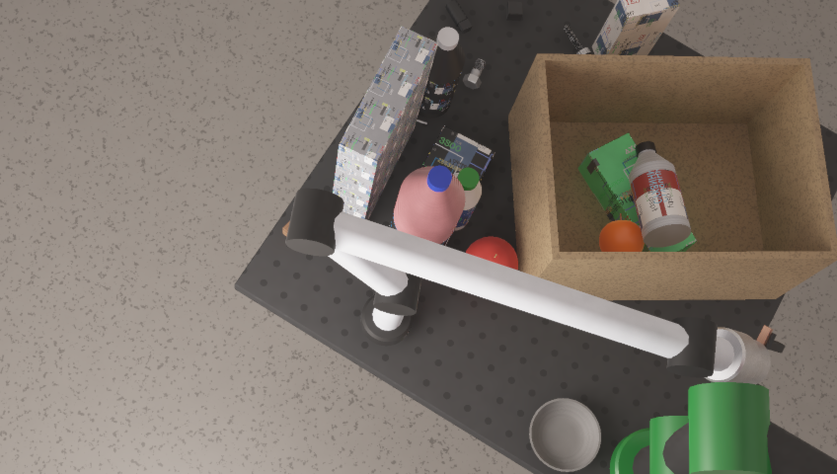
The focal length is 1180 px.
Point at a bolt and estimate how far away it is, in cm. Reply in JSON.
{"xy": [475, 75], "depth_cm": 184.6}
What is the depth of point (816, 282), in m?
2.610
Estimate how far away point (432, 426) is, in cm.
241.7
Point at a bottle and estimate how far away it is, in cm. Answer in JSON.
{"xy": [443, 74], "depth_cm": 170.0}
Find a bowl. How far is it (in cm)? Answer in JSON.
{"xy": [565, 434], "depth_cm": 171.1}
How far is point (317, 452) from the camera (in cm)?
237.4
